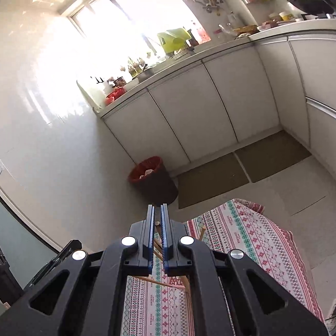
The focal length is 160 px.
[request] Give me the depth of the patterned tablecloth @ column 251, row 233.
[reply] Depth: 41.7 cm.
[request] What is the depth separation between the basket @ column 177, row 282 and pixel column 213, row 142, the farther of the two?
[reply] My estimate is 78.2 cm.
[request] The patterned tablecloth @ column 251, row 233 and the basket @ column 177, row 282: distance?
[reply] Straight line: 26.4 cm.
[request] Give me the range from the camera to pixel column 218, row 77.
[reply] Maybe 86.3 cm.
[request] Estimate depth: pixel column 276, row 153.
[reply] Depth: 92.7 cm.
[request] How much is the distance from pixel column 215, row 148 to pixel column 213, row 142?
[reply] It's about 5.6 cm.
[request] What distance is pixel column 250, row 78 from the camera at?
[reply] 83.2 cm, roughly.
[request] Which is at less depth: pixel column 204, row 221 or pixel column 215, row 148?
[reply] Should be pixel column 204, row 221.
